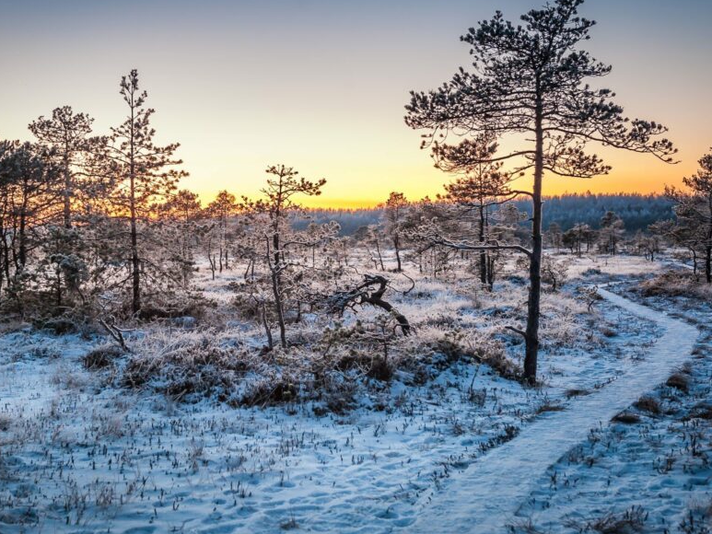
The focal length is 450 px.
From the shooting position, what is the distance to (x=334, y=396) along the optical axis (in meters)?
10.9

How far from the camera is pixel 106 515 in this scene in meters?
5.59

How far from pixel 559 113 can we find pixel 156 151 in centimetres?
1892

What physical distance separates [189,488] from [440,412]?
5.88 metres

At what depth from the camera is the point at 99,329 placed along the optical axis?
18902mm

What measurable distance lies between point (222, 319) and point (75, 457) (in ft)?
50.7

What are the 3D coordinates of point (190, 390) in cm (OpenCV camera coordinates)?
(-418, 313, 1118)

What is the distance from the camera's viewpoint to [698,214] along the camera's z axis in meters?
35.2

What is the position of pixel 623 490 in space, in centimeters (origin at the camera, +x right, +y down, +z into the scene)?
(377, 316, 642)

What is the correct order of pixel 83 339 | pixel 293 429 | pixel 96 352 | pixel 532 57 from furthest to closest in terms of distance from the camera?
pixel 83 339 → pixel 96 352 → pixel 532 57 → pixel 293 429

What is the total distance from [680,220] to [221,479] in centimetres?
4532

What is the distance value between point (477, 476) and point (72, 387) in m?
10.1

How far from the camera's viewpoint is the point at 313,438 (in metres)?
8.81

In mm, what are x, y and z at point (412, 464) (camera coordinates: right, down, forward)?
(947, 3361, 7625)

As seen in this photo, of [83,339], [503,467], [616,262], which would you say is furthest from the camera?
[616,262]

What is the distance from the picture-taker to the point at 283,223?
673 inches

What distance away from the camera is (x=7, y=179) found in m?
22.4

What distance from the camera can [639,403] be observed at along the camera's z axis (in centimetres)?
1018

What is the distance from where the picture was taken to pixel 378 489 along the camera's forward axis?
6.75m

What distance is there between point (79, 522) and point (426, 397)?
26.3 ft

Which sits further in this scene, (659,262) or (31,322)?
(659,262)

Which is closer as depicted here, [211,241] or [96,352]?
[96,352]

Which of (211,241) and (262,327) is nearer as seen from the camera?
(262,327)
